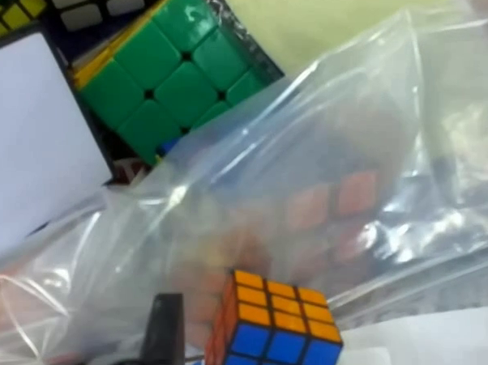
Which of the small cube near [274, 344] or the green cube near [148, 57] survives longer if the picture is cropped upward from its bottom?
the green cube

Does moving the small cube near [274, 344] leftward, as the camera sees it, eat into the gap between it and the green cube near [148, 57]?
yes

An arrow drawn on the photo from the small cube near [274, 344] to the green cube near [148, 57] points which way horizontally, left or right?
left

